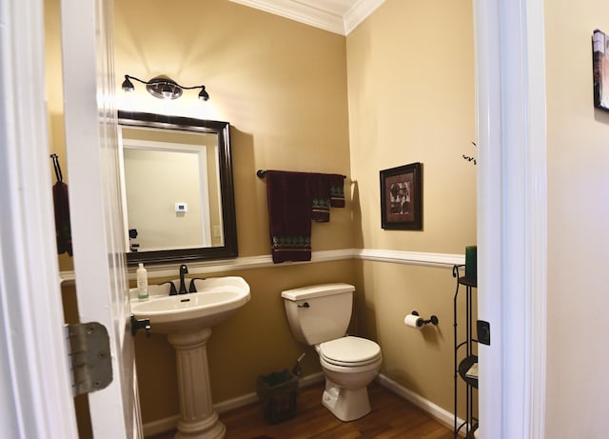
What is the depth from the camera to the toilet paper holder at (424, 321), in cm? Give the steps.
Opposite edges: (414, 321), (438, 319)
Physical size across the view ≈ 14.9 cm
Size in the image = √((438 - 414)² + (321 - 319)²) = 24 px
Focal length ≈ 290 px
Distance = focal length · physical size / size in the image = 290 · 14.9 / 24 = 180.0 cm
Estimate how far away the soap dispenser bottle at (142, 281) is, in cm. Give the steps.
Opposite edges: (141, 262), (143, 299)
Physical size across the view ≈ 20.8 cm
Size in the image = √((143 - 141)² + (299 - 262)²) = 37 px
Distance = focal length · physical size / size in the image = 290 · 20.8 / 37 = 163.0 cm
